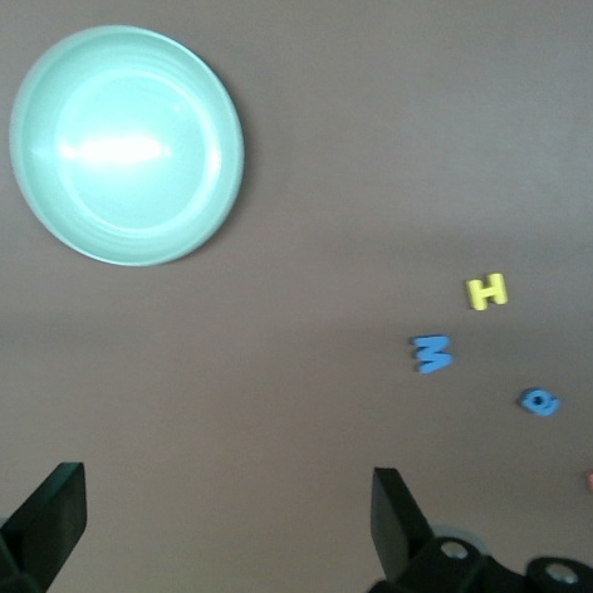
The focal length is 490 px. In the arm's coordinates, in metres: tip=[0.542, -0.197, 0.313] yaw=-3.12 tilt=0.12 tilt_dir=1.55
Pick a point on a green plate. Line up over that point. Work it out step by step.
Green plate: at (126, 131)
Spot straight below the gripper: (251, 302)
Offset right in the image ≈ -0.109 m
Offset up in the image ≈ 0.161 m
Image right, in the arm's axes = (cos(yaw), sin(yaw)) = (cos(-3.12), sin(-3.12)) = (-1.000, -0.022)
Image up, in the arm's axes = (-sin(yaw), cos(yaw)) = (0.022, -1.000)
Move = offset right × image right + offset up × image up = -0.109 × (-1.000, -0.022) + 0.161 × (0.022, -1.000) = (0.113, -0.159) m
New position = tip + move = (0.542, -0.197) + (0.113, -0.159) = (0.655, -0.356) m
Distance to move = √(0.113² + (-0.159)²) = 0.195 m
Lined up before moving (within 0.02 m)? 0.195 ≥ 0.02, so no
